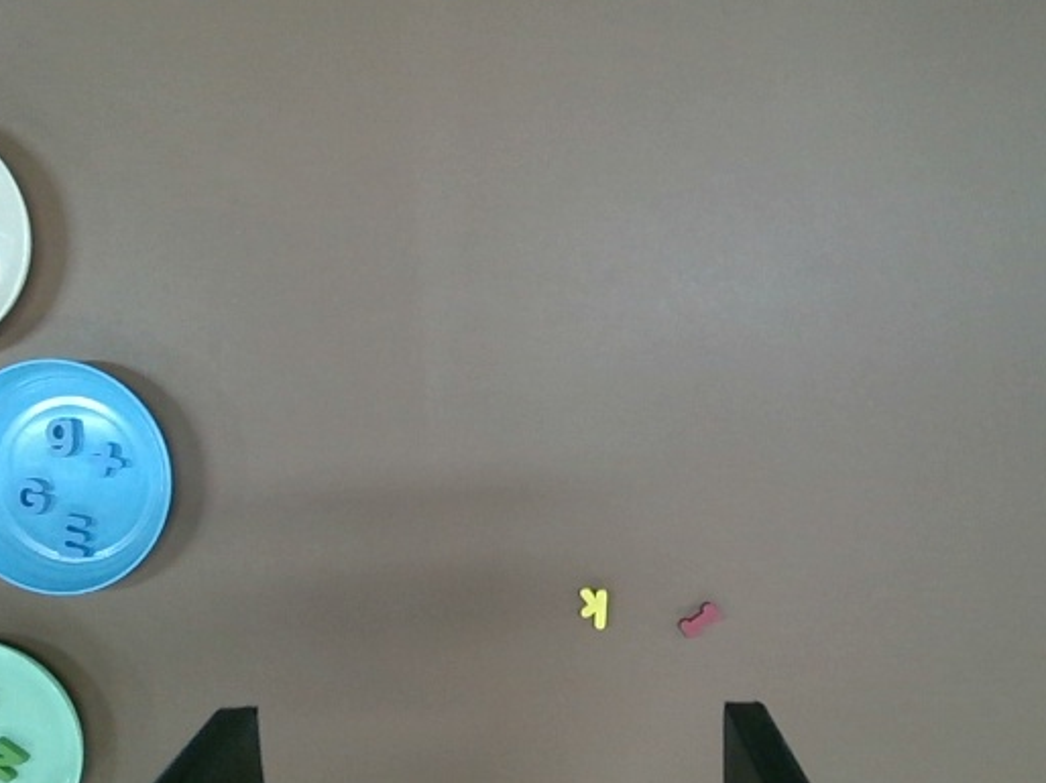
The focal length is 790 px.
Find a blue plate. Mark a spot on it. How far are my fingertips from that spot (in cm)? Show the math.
Where the fingertips would meet: pixel (491, 718), depth: about 16.4 cm
Blue plate: pixel (57, 470), depth: about 66.6 cm
Forward = object depth - fingertip depth = 66.6 - 16.4 = 50.2 cm
Right of the fingertips: about -40.4 cm
Down from the fingertips: about -2.7 cm
Total distance = sqrt(forward^2 + right^2 + down^2) = sqrt(50.2^2 + (-40.4)^2 + (-2.7)^2) = 64.5 cm
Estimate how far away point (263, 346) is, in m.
0.653
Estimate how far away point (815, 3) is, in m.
0.607
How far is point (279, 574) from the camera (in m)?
0.670
